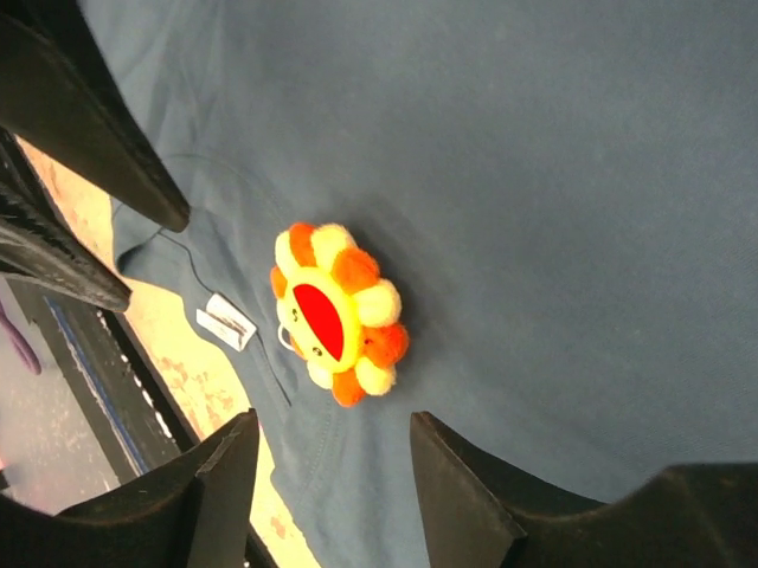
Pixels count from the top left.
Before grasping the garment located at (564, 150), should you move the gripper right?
Yes.
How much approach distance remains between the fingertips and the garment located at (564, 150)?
3.7 centimeters or so.
